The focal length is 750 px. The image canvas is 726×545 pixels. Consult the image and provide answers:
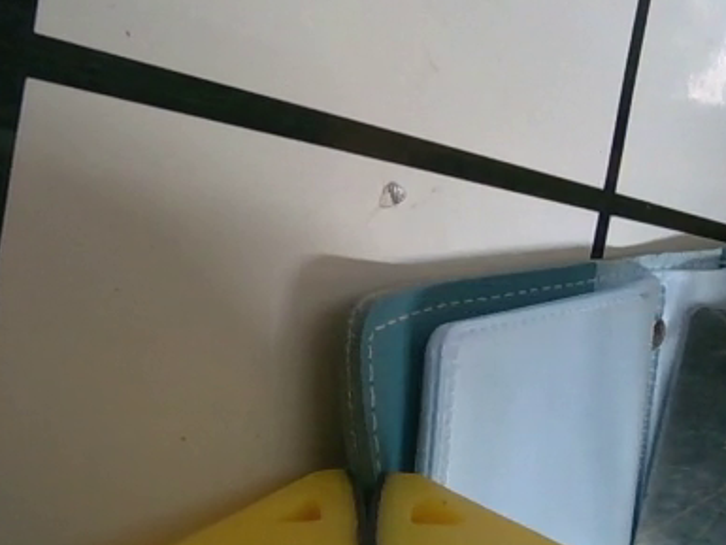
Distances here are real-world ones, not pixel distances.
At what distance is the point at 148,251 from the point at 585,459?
0.080m

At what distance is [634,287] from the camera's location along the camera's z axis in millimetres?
126

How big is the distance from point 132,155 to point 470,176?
0.050 m

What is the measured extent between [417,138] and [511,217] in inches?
0.94

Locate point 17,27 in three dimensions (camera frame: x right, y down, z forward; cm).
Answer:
(-3.0, -2.1, 6.4)

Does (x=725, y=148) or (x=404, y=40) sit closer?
(x=404, y=40)

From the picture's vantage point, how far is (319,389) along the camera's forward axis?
0.094 metres

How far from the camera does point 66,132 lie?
2.68 inches

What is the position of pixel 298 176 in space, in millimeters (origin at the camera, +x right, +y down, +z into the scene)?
(-7, -11, 86)

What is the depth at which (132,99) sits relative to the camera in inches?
2.82

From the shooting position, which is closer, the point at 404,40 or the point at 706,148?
the point at 404,40

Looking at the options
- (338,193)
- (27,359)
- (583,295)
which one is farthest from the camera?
(583,295)

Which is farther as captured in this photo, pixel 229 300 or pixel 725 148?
pixel 725 148

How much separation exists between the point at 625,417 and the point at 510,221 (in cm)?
4.2

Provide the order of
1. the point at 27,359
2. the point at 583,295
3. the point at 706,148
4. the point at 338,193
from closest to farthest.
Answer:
the point at 27,359
the point at 338,193
the point at 583,295
the point at 706,148

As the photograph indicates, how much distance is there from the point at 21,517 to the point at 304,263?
40mm

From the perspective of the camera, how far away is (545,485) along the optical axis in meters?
0.115

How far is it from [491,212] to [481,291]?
0.53 inches

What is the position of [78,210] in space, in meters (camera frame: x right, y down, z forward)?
(-0.027, -0.006, 0.070)

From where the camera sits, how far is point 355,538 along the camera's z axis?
75mm

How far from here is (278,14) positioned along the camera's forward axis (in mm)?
80

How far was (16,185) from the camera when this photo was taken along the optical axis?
6.6 centimetres

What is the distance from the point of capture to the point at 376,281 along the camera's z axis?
97mm
